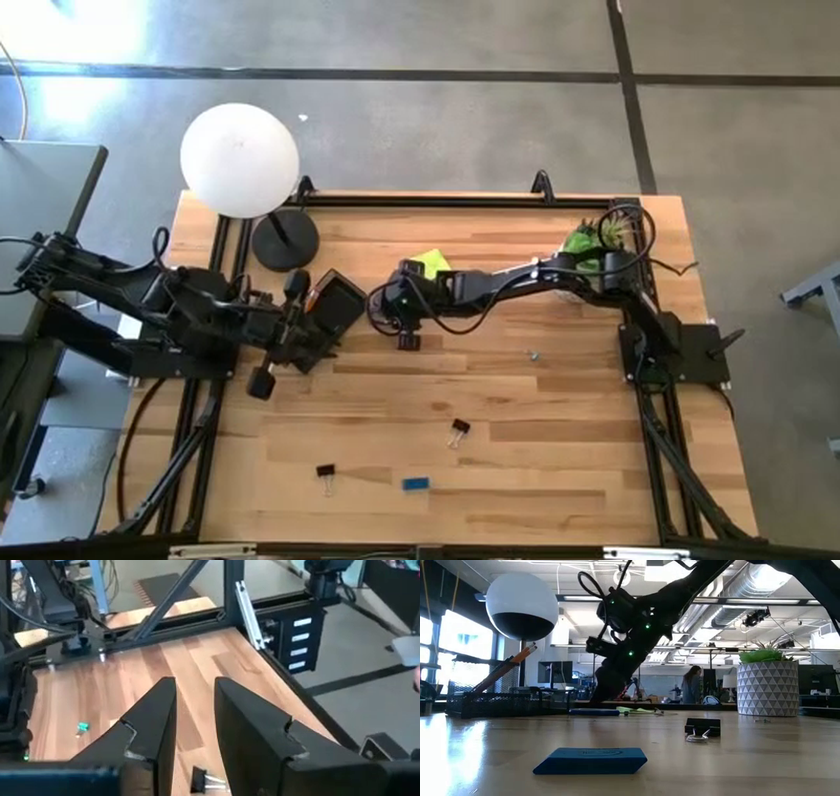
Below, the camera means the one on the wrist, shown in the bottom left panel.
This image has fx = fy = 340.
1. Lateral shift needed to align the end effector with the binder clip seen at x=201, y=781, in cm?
3.1 right
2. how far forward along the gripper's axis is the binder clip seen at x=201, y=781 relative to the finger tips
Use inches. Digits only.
10.2
